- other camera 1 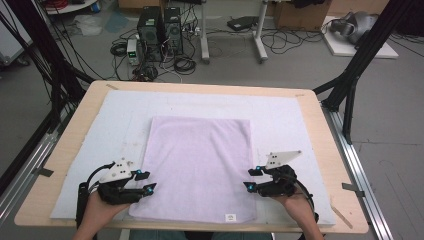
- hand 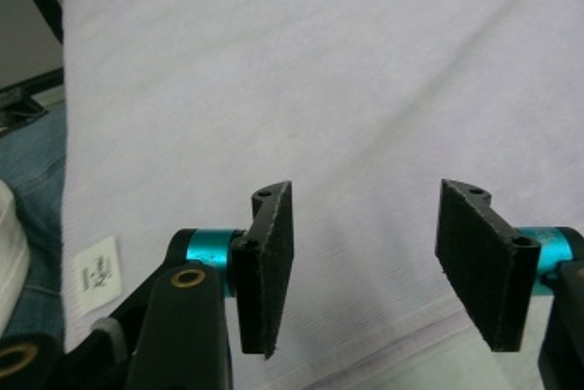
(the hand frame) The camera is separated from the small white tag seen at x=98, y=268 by 15.6 centimeters.
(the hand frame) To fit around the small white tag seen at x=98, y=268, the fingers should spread 1.8 centimeters.
